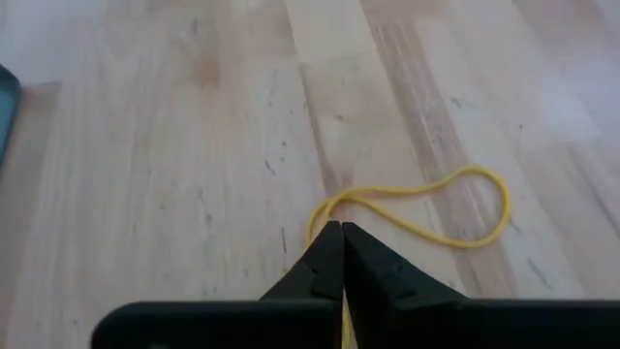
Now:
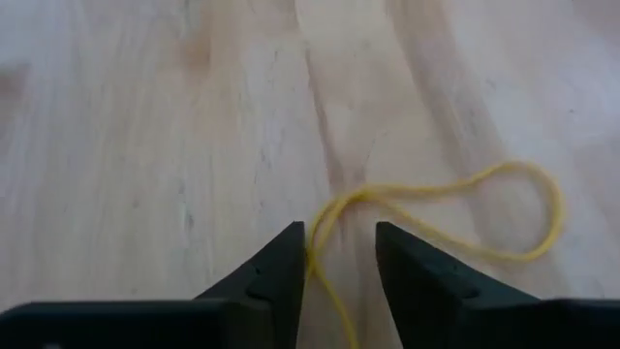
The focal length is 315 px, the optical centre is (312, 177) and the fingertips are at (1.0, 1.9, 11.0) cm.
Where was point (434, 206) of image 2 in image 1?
[408, 205]
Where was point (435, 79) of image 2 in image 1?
[412, 99]
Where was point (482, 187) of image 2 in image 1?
[447, 189]
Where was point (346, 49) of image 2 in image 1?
[337, 71]
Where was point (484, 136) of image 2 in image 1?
[450, 146]
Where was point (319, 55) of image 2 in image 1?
[314, 76]
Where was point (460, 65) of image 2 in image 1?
[433, 86]
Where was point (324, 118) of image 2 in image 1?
[318, 131]
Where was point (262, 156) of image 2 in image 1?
[266, 163]
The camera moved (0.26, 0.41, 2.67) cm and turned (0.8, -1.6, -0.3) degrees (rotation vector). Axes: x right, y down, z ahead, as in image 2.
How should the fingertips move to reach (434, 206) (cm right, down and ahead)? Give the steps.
In image 1: (408, 205)
Lens distortion: small, but the point shifts too little to triangulate reliably
Estimated depth ≈ 11.6 cm
Right of the camera = (x − centre x) × depth ÷ focal length = (434 − 312) × 11.6 ÷ 315 = 4.5 cm
Down from the camera = (y − centre y) × depth ÷ focal length = (206 − 177) × 11.6 ÷ 315 = 1.1 cm
Offset = (right, down, depth) − fingertips = (4.5, 1.1, 11.6) − (1.0, 1.9, 11.0) = (3.5, -0.8, 0.6) cm
Between the fingers? maybe
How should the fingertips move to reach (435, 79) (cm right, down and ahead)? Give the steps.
In image 1: (412, 99)
Lens distortion: small
Corrected for the turn = (412, 99) rotated by (-0.8, 1.6, 0.3) degrees = (422, 103)
Shift in y = 103 − 79 = 24 px
Pixels from centre = 103 − 177 = -74 px
Depth = (focal length × move down − pixels from centre × move ahead) ÷ shift = (315 × 0.41 − (-74) × 2.67) ÷ 24 = (129.15 − (-197.58)) ÷ 24 = 326.73 ÷ 24 = 13.6 cm
Right of the camera = (x − centre x) × depth ÷ focal length = (435 − 312) × 13.6 ÷ 315 = 5.3 cm
Down from the camera = (y − centre y) × depth ÷ focal length = (79 − 177) × 13.6 ÷ 315 = -4.2 cm
Offset = (right, down, depth) − fingertips = (5.3, -4.2, 13.6) − (1.0, 1.9, 11.0) = (4.3, -6.1, 2.6) cm
Between the fingers? no
